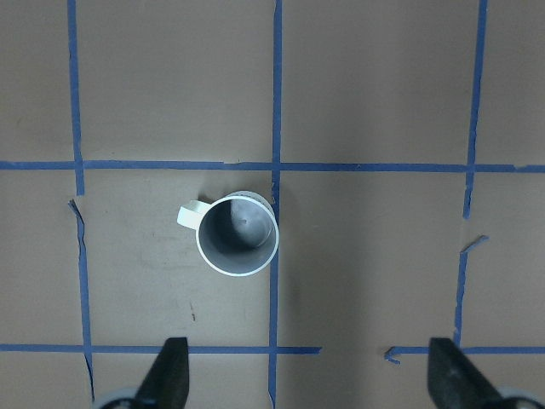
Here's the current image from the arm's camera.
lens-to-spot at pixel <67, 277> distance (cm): 49.2
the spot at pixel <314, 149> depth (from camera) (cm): 47.7
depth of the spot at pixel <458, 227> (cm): 49.2
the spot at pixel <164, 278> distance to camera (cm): 49.5
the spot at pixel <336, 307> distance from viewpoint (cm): 50.3
